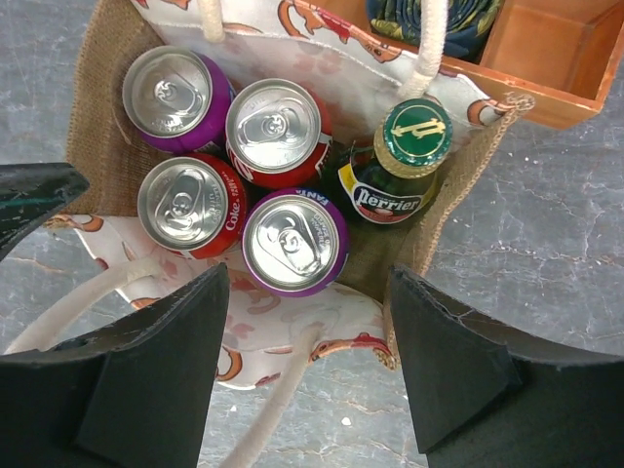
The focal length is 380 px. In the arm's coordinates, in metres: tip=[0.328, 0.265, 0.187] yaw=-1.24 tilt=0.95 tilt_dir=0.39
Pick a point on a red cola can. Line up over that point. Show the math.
Red cola can: pixel (278, 126)
Going straight down, the gripper lands at: (317, 272)
Error right in the image ~ -0.022 m
Error up in the image ~ 0.081 m
Image right, in the arm's axes = (cos(yaw), sin(yaw)) = (cos(-1.24), sin(-1.24)) = (0.325, -0.946)
Image up, in the arm's axes = (-sin(yaw), cos(yaw)) = (0.946, 0.325)
Move = error right * image right + error up * image up = -0.022 * (0.325, -0.946) + 0.081 * (0.946, 0.325) = (0.069, 0.047) m
New position = tip + move = (0.328, 0.265) + (0.069, 0.047) = (0.397, 0.312) m
Distance to move = sqrt(0.069**2 + 0.047**2) = 0.083 m
Lined up already (within 0.02 m)? 0.083 >= 0.02, so no
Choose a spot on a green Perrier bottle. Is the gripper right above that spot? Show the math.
Green Perrier bottle: pixel (416, 141)
Going straight down, the gripper lands at: (317, 272)
Error right in the image ~ 0.040 m
Error up in the image ~ 0.049 m
Image right, in the arm's axes = (cos(yaw), sin(yaw)) = (cos(-1.24), sin(-1.24)) = (0.325, -0.946)
Image up, in the arm's axes = (-sin(yaw), cos(yaw)) = (0.946, 0.325)
Move = error right * image right + error up * image up = 0.040 * (0.325, -0.946) + 0.049 * (0.946, 0.325) = (0.059, -0.022) m
New position = tip + move = (0.328, 0.265) + (0.059, -0.022) = (0.387, 0.243) m
Distance to move = sqrt(0.059**2 + (-0.022)**2) = 0.063 m
Lined up (within 0.02 m)? 0.063 >= 0.02, so no
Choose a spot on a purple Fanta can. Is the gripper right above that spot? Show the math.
Purple Fanta can: pixel (295, 236)
Going straight down, the gripper lands at: (317, 272)
Error right in the image ~ -0.012 m
Error up in the image ~ 0.020 m
Image right, in the arm's axes = (cos(yaw), sin(yaw)) = (cos(-1.24), sin(-1.24)) = (0.325, -0.946)
Image up, in the arm's axes = (-sin(yaw), cos(yaw)) = (0.946, 0.325)
Move = error right * image right + error up * image up = -0.012 * (0.325, -0.946) + 0.020 * (0.946, 0.325) = (0.015, 0.018) m
New position = tip + move = (0.328, 0.265) + (0.015, 0.018) = (0.343, 0.283) m
Distance to move = sqrt(0.015**2 + 0.018**2) = 0.023 m
Lined up (within 0.02 m)? 0.023 >= 0.02, so no
